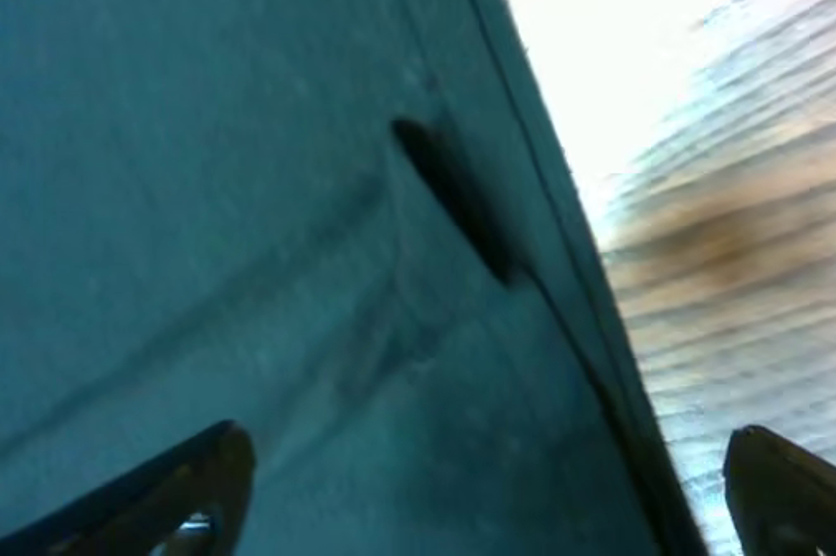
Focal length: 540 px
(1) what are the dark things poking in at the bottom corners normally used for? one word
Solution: Gripping
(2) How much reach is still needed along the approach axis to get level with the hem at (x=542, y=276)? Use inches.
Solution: Roughly 2.2 inches ahead of the tips.
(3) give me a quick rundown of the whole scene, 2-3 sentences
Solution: A dark teal piece of fabric with some creases and a stitched edge covers most of the view. To its right is a streaky brown and grey surface with a bright glare near the top. Two dark gripper fingers show at the bottom corners, and the image is fairly blurry.
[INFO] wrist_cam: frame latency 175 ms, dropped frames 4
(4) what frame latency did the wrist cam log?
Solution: 175 ms
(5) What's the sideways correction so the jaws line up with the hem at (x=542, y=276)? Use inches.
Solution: About 0.6 inches to the right, I think.
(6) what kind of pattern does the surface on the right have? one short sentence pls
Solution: It has streaky, wood-like grain lines running across it.
